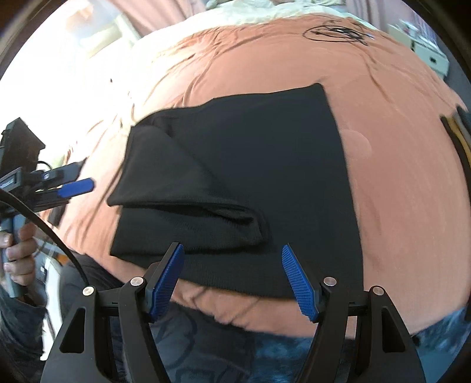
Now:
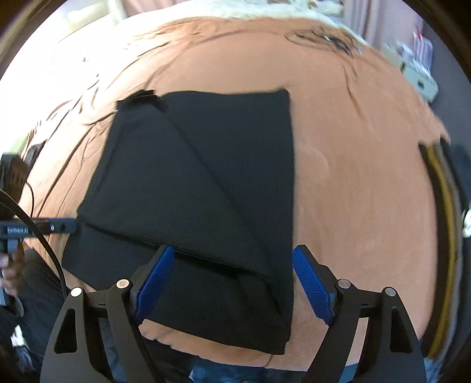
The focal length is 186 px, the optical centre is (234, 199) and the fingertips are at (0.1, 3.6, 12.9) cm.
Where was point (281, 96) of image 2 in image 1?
[317, 89]
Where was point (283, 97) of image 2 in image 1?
[318, 89]
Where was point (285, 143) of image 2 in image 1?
[330, 129]
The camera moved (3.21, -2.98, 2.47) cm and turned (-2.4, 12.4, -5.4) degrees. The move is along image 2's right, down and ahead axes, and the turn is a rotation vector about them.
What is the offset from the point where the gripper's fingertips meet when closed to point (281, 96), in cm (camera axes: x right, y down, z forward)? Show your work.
Match in image 1: (317, 89)
Lens distortion: too large to triangulate
Estimated depth ≈ 27.5 cm
Right of the camera ≈ 8.1 cm
Down from the camera ≈ -17.6 cm
Offset = (right, down, depth) - fingertips = (8.1, -17.6, 27.5) - (0.1, 3.6, 12.9) = (8.0, -21.2, 14.6) cm
Is that point where the fingertips would close? no
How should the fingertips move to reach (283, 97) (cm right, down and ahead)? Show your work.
Match in image 1: (318, 89)
Lens distortion: too large to triangulate
Estimated depth ≈ 27.4 cm
Right of the camera ≈ 8.3 cm
Down from the camera ≈ -17.4 cm
Offset = (right, down, depth) - fingertips = (8.3, -17.4, 27.4) - (0.1, 3.6, 12.9) = (8.2, -21.0, 14.5) cm
Is that point where the fingertips would close? no
